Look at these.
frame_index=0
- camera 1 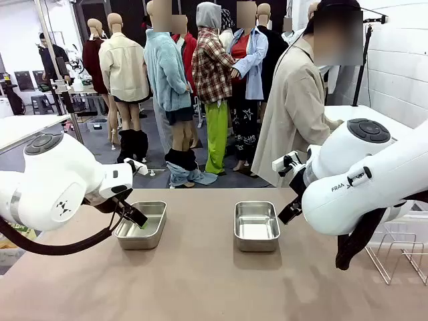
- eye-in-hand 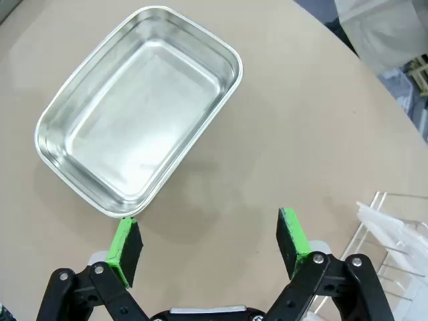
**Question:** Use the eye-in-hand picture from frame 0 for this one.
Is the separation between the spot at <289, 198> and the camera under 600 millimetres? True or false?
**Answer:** True

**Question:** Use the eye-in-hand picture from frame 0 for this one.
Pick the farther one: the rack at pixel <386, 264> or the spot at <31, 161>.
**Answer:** The rack at pixel <386, 264>

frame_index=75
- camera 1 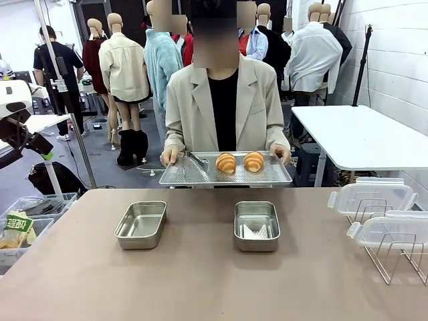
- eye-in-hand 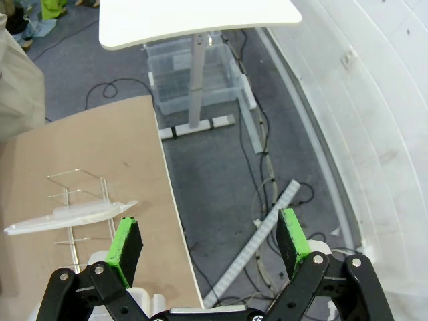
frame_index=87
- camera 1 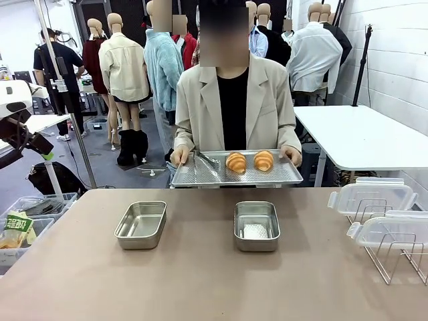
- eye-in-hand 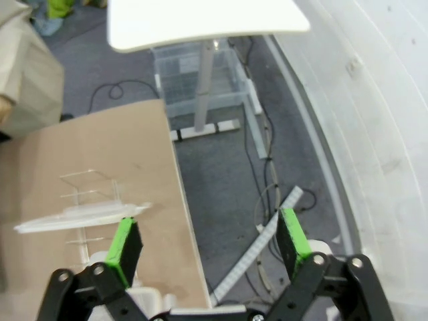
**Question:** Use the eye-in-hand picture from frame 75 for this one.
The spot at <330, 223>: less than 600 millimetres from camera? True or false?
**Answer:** False

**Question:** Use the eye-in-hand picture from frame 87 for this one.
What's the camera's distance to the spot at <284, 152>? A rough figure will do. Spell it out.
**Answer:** One thousand four hundred sixty-eight millimetres

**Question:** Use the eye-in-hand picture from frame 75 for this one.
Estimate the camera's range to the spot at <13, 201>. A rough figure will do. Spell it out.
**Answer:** Three hundred ninety-eight millimetres

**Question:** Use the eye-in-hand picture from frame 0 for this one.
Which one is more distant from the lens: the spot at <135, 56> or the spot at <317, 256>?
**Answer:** The spot at <135, 56>

